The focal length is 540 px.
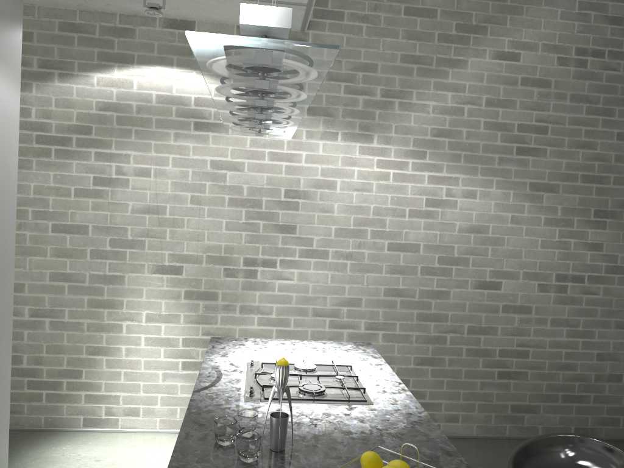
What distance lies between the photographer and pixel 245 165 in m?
3.94

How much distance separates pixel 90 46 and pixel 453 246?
3.00 m

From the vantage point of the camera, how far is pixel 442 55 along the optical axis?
404 cm

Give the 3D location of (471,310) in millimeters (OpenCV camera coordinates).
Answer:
(1233, 592, 4180)

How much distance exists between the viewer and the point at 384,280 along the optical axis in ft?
13.4

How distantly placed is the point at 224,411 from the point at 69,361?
2436 millimetres

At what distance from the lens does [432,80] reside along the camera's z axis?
13.3ft

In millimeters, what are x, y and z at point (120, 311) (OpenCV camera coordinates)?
(-1386, 557, 3908)

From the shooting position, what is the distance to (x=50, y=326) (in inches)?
152

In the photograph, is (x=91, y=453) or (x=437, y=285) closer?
(x=91, y=453)

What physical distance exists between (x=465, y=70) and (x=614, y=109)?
48.6 inches

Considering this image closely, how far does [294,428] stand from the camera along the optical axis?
184 centimetres

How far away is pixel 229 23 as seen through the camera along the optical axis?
3866 millimetres

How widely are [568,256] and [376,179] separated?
1653 mm

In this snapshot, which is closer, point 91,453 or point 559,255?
point 91,453

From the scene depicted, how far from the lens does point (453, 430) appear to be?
423 cm

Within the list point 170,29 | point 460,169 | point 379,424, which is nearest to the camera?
point 379,424

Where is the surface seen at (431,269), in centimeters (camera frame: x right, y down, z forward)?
(91, 27, 413)

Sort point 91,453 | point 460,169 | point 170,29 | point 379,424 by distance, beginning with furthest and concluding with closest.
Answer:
point 460,169 → point 170,29 → point 91,453 → point 379,424

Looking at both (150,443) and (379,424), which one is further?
(150,443)

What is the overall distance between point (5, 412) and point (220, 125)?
2.24 meters

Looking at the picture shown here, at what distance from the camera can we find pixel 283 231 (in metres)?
3.99

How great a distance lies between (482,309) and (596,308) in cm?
94
